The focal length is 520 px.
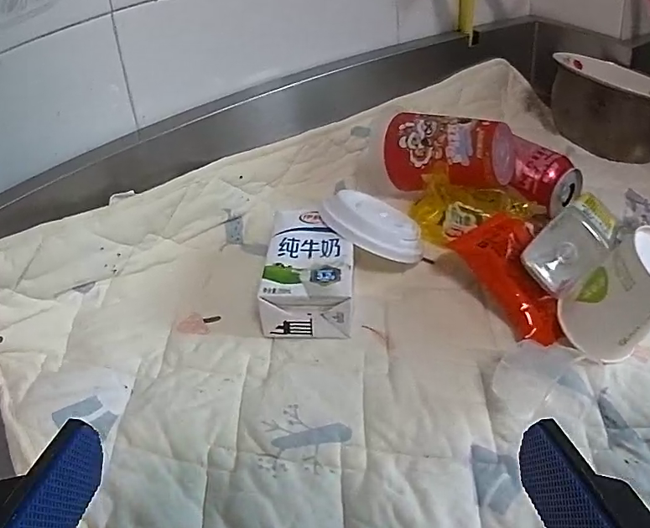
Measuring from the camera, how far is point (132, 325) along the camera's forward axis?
0.379 meters

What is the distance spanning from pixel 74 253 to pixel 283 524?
25.4 centimetres

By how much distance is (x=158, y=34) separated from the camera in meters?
0.384

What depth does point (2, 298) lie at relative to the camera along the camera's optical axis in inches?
13.42

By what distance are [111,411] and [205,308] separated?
0.114 m

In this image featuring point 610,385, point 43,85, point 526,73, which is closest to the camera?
point 610,385

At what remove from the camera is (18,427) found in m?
0.285

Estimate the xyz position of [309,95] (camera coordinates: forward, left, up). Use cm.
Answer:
(48.9, 1.5, 16.6)

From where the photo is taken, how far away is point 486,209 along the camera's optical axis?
40.2 centimetres

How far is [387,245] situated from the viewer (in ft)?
1.275

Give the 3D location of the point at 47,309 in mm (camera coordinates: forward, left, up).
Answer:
(370, 221, -35)

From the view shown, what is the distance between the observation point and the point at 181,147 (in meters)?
0.425

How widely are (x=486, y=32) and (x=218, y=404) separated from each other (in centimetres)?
59.0

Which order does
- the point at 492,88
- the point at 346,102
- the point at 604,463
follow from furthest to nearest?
1. the point at 492,88
2. the point at 346,102
3. the point at 604,463

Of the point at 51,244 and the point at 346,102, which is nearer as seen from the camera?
the point at 51,244

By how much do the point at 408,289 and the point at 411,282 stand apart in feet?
0.034

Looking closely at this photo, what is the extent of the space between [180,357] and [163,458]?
0.275ft

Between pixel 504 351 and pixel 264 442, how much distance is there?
0.576 feet

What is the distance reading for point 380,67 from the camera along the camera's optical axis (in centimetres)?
53.6

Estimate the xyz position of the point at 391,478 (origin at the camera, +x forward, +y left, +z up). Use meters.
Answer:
(0.276, -0.038, -0.122)

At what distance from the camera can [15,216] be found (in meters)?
0.352

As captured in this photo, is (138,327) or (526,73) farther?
(526,73)
